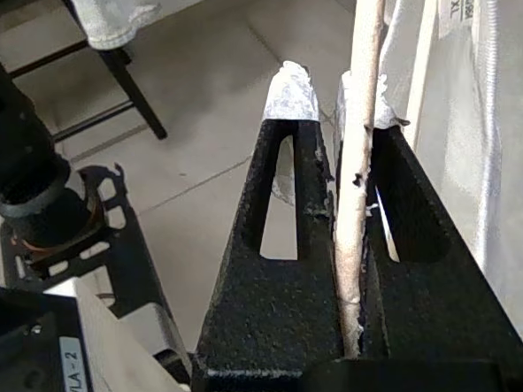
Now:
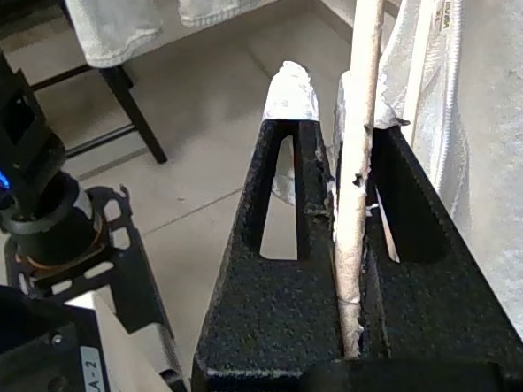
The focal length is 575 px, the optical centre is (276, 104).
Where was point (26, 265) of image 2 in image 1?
[22, 248]
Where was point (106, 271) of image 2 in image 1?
[102, 251]
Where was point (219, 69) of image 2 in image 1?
[218, 42]
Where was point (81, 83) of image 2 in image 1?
[77, 61]
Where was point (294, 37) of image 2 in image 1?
[292, 7]
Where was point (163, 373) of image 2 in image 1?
[158, 355]
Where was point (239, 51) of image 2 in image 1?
[237, 23]
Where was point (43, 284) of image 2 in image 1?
[39, 266]
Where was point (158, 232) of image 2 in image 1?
[160, 208]
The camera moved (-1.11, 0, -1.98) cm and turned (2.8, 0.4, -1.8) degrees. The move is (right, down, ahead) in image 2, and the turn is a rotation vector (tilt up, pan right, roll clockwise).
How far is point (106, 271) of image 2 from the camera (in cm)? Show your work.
Same point in image 1: (102, 251)
Lens distortion: small
Without the rotation = (102, 251) rotated by (-2.8, -0.4, 1.8) degrees = (90, 276)
Disparity in x = 90 - 106 = -16 px
Pixels from centre = 90 - 276 = -186 px
Depth = (focal length * move right - pixels from centre * move ahead) / disparity = (575 * (-1.11) - (-186) * (-1.98)) / (-16) = (-638.25 - 368.28) / (-16) = -1006.53 / (-16) = 62.9 cm
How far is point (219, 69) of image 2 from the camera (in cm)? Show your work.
Same point in image 1: (218, 42)
Lens distortion: small
Without the rotation = (218, 42) rotated by (-2.8, -0.4, 1.8) degrees = (216, 68)
Disparity in x = 216 - 219 = -3 px, too small to triangulate
Depth by eye ≈ 171.4 cm
